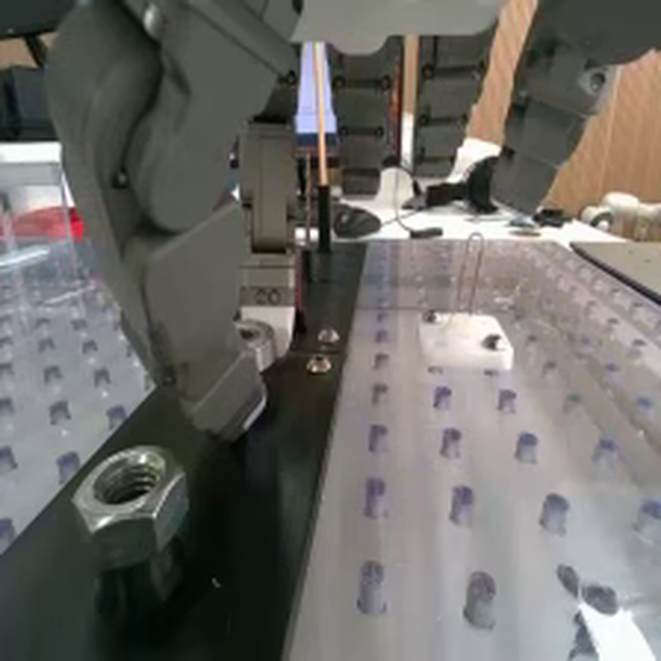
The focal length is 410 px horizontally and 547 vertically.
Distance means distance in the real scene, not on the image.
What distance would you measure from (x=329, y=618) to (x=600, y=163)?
2737mm

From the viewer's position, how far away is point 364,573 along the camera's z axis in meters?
0.092

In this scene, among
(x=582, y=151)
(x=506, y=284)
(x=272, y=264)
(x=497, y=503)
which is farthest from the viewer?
(x=582, y=151)

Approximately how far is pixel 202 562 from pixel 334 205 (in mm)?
878

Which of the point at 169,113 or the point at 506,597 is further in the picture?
the point at 506,597

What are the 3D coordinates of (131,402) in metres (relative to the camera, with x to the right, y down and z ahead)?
(-0.079, 0.022, 0.157)

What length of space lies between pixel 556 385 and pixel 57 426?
190mm

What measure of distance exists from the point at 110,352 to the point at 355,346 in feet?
0.390

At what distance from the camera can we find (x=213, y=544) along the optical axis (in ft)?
0.305

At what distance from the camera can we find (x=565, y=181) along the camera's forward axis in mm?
2273

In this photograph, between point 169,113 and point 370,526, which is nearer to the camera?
point 169,113

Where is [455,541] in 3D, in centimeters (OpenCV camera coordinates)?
(3.0, 4.0, 10.0)

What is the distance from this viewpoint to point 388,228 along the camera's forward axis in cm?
78.7

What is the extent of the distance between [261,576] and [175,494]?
0.074 feet

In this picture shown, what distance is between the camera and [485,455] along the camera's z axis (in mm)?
127

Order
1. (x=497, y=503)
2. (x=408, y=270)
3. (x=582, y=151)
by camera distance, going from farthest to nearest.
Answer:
(x=582, y=151) → (x=408, y=270) → (x=497, y=503)

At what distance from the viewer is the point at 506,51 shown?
2.136m

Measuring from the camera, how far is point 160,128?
0.199 ft

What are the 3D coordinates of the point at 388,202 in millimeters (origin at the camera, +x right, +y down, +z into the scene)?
(142, -255, 1078)

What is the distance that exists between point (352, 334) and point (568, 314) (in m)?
0.123

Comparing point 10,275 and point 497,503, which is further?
point 10,275

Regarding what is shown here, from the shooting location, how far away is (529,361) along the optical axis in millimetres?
179

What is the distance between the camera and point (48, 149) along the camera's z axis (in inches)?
41.55
